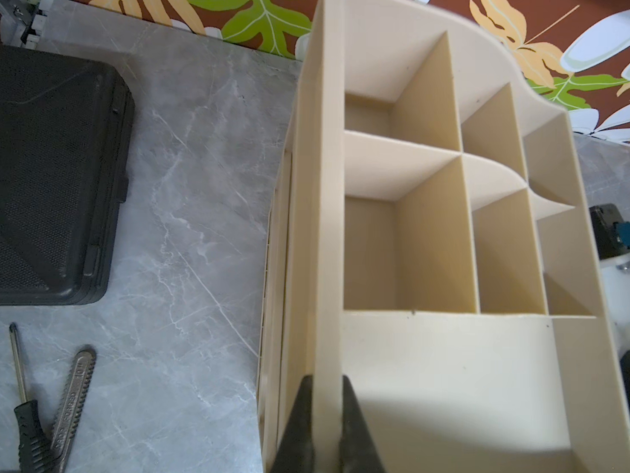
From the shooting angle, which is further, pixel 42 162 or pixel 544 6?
pixel 544 6

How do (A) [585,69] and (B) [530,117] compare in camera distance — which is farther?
(A) [585,69]

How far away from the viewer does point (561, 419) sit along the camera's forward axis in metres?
0.15

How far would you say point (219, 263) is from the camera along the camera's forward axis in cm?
34.7

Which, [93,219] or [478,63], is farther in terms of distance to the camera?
[93,219]

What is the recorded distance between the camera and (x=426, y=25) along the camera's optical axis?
5.13 inches

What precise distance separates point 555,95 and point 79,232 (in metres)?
0.71

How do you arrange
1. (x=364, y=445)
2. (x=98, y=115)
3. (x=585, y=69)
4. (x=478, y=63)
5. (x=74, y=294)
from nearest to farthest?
(x=364, y=445) → (x=478, y=63) → (x=74, y=294) → (x=98, y=115) → (x=585, y=69)

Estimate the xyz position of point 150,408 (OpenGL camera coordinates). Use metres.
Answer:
(-0.168, -0.165, -0.303)

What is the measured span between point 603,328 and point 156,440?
14.67 inches

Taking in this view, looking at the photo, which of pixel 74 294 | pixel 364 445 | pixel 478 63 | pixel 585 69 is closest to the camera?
pixel 364 445

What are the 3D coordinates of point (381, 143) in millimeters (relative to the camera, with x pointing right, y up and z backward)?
(26, 35, -113)

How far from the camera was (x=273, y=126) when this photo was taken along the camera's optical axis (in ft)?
1.31

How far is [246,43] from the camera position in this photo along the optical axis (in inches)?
17.07

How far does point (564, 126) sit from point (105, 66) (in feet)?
1.31

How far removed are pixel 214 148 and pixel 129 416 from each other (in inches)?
11.54

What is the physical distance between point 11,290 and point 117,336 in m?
0.10

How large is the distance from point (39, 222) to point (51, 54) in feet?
0.53

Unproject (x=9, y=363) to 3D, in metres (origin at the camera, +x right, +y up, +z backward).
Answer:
(-0.292, -0.113, -0.285)

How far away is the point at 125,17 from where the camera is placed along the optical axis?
0.38m

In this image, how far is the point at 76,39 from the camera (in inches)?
14.35

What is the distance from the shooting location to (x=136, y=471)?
290 mm

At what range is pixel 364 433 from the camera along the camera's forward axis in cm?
6.9
